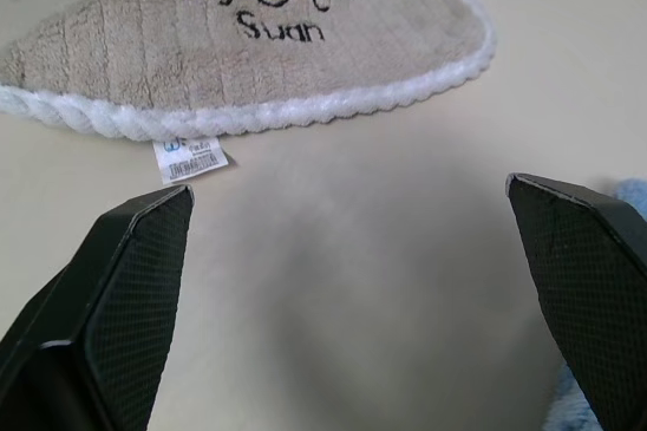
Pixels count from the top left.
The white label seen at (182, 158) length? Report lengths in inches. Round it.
About 1 inch, I think.

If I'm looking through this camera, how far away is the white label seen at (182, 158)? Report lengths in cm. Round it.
The depth is 17 centimetres.

